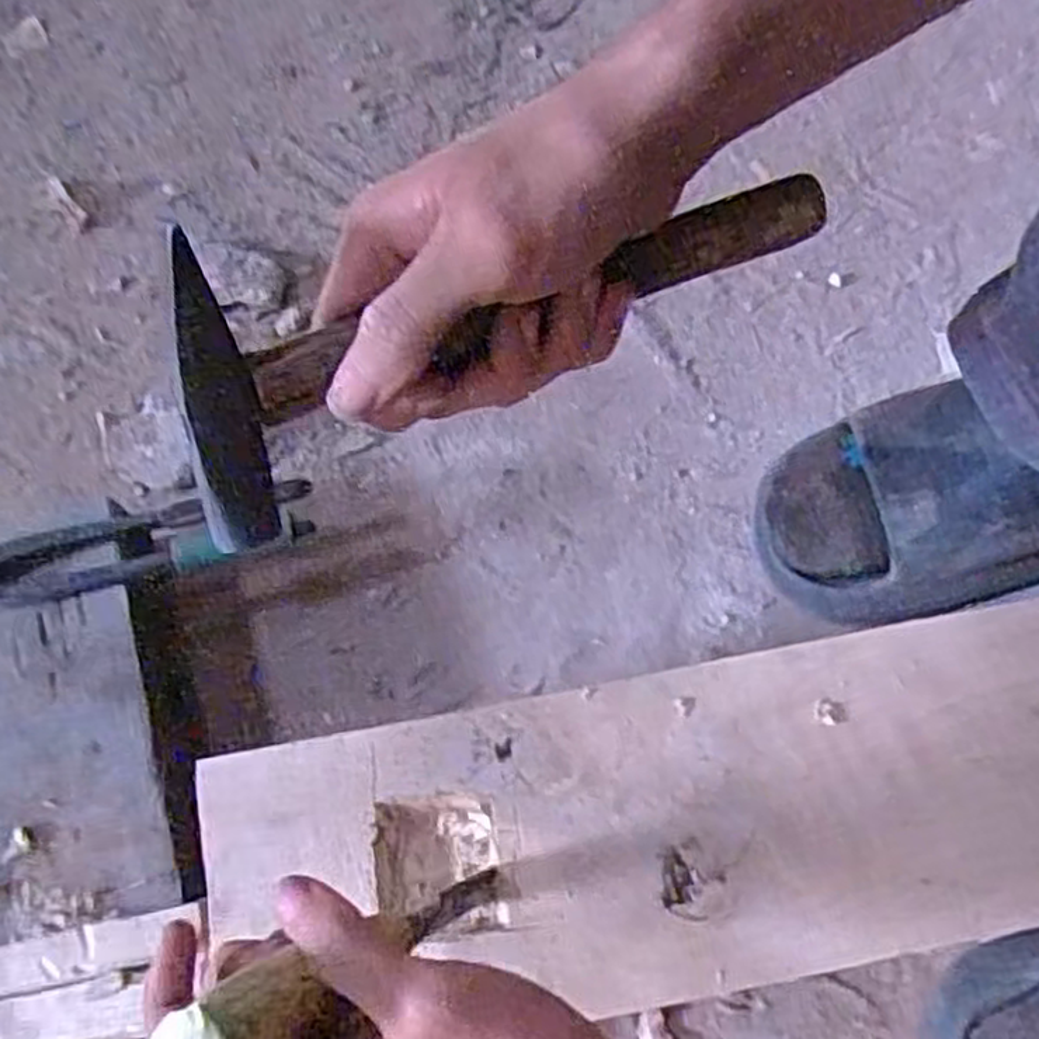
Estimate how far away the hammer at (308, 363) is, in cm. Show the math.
Edges: (172, 286), (822, 229)
Real size across the line of sight ≈ 20.1 cm
Size in the image = √((822 - 172)² + (286 - 229)²) = 652 px
Focal length ≈ 980 px
Distance = focal length × real size / size in the image = 980 × 20.1 / 652 = 30.2 cm
